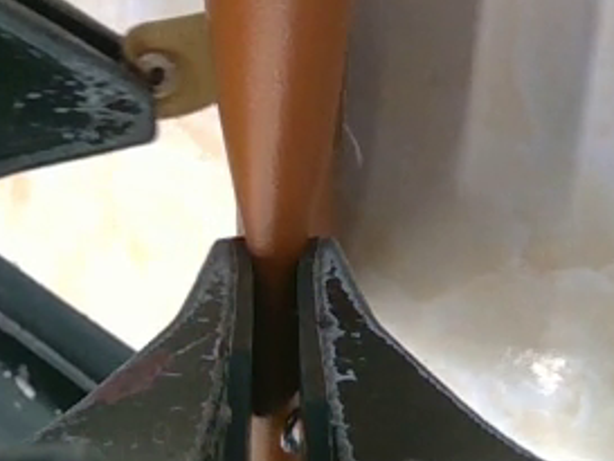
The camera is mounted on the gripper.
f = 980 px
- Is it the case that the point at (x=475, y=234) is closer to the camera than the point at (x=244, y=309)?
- No.
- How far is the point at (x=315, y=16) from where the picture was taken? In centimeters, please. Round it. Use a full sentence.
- From the viewpoint of this photo, the point at (x=315, y=16) is 13 cm away.
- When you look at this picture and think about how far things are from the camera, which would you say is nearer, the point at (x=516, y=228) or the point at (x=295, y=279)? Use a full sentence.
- Looking at the point at (x=516, y=228) and the point at (x=295, y=279), the camera sits closer to the point at (x=295, y=279).
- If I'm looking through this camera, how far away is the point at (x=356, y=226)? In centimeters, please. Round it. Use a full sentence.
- The distance between the camera and the point at (x=356, y=226) comes out to 21 cm.
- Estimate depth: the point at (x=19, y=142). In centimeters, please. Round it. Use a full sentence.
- From the viewpoint of this photo, the point at (x=19, y=142) is 18 cm away.
